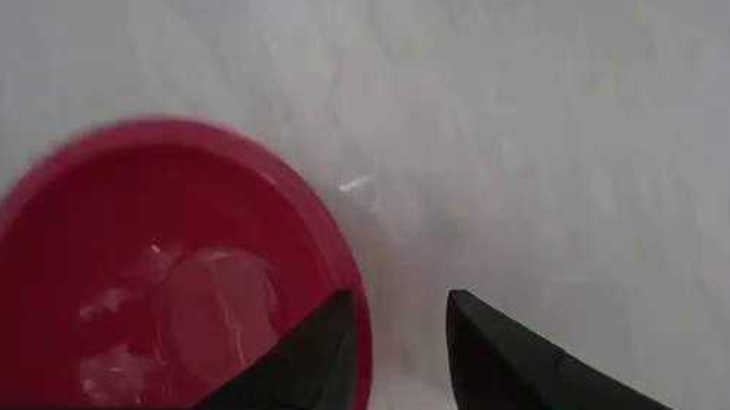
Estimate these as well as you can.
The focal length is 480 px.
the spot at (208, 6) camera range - 183 mm
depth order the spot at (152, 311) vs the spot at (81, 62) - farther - the spot at (81, 62)
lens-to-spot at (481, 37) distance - 164 mm
